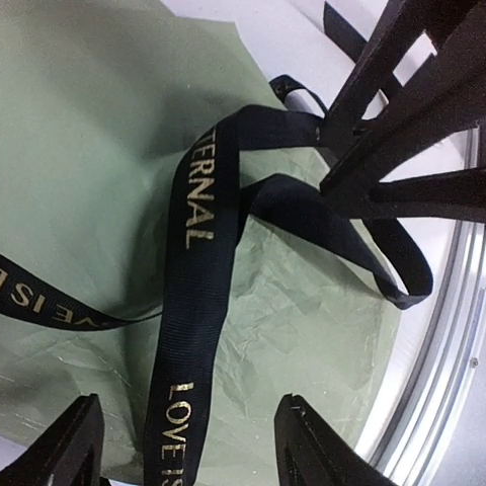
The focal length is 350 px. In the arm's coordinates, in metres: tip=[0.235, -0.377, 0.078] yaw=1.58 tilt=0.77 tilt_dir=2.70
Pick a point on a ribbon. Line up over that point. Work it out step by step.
Ribbon: at (200, 218)
Going straight down, the gripper lands at: (175, 398)
Gap right in the picture ≈ 0.006 m
Gap up in the picture ≈ 0.063 m
Picture right, in the arm's axes = (cos(yaw), sin(yaw)) = (cos(1.58), sin(1.58)) = (-0.009, 1.000)
Picture up, in the arm's axes = (-sin(yaw), cos(yaw)) = (-1.000, -0.009)
Move = gap right × picture right + gap up × picture up = 0.006 × (-0.009, 1.000) + 0.063 × (-1.000, -0.009) = (-0.063, 0.005) m
Goal = tip + move = (0.235, -0.377) + (-0.063, 0.005) = (0.172, -0.372) m
Length of the move = √((-0.063)² + 0.005²) = 0.063 m
Lined up before moving (within 0.02 m)? 0.063 ≥ 0.02, so no
